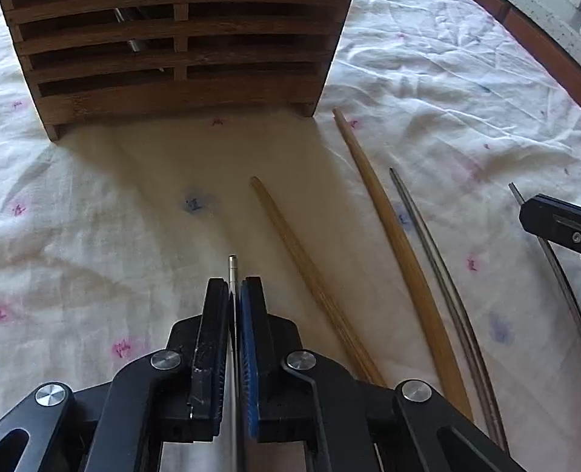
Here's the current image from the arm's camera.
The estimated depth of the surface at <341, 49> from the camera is 23.5 cm.
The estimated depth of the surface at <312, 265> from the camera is 14.9 cm.
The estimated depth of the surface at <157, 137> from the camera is 16.3 cm.
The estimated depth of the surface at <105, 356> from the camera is 11.2 cm.
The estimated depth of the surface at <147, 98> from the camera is 15.3 cm.
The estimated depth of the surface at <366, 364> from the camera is 13.3 cm.
